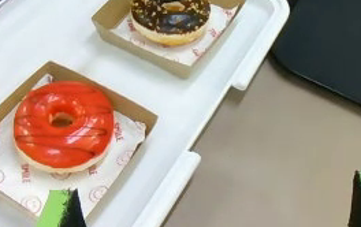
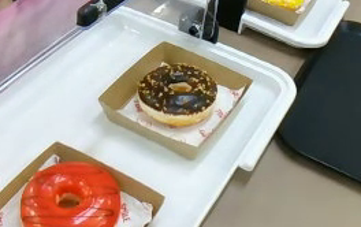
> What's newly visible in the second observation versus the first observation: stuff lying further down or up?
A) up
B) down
A
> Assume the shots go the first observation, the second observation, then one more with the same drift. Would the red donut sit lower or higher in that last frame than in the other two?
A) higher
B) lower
B
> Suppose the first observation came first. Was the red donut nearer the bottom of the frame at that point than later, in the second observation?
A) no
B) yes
A
